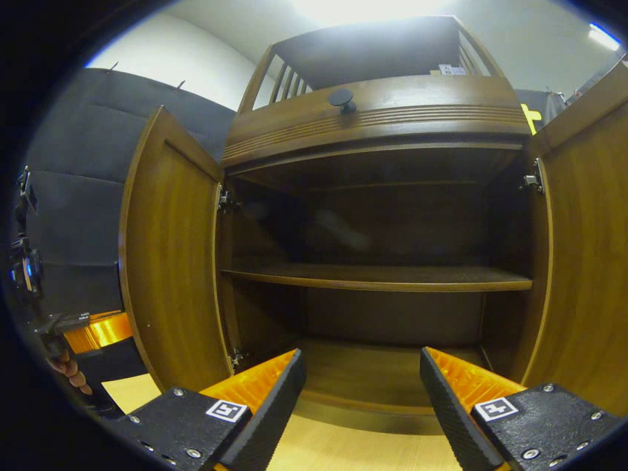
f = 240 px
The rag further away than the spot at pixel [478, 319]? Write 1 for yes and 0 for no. The camera can't see the rag from here.
Where in the image do you see a round dark knob, and how far from the camera (in inches)? [341, 98], 13.2 in
